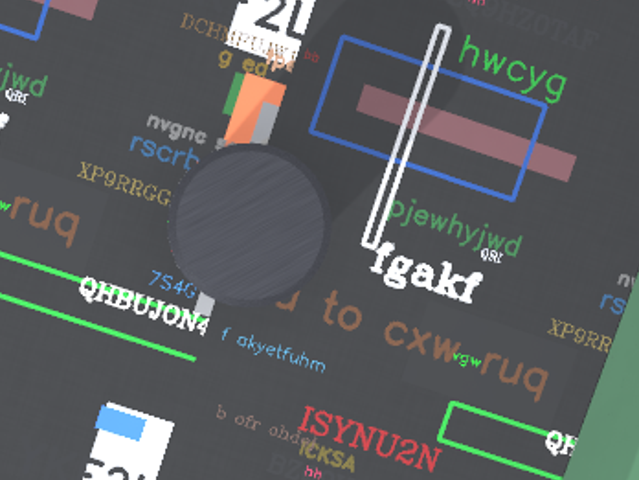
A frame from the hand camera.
**Question:** How far into the scene is pixel (421, 260), counting from the camera?
**Answer:** The camera is separated from pixel (421, 260) by 0.495 meters.

**Question:** Say how far pixel (421, 260) is from pixel (338, 155).
**Answer:** The Euclidean distance from pixel (421, 260) to pixel (338, 155) measures 0.077 meters.

**Question:** From the camera, how far is pixel (338, 155)?
**Answer:** Seen from the camera, pixel (338, 155) lies at a depth of 0.487 meters.

